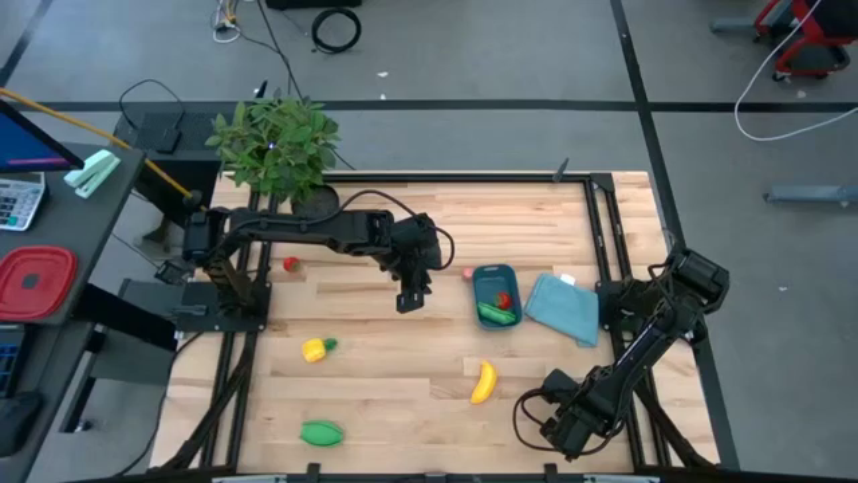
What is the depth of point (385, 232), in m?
0.745
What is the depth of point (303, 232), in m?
0.691
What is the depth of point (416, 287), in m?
0.818
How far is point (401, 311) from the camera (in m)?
0.822
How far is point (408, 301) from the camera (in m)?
0.808
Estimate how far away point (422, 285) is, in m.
0.853
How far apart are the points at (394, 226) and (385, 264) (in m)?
0.095
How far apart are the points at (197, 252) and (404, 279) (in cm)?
36.8
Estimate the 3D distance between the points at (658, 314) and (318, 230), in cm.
54.6
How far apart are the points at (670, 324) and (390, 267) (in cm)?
47.5
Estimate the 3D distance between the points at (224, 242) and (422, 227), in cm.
32.0
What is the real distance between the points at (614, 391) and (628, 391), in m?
0.020
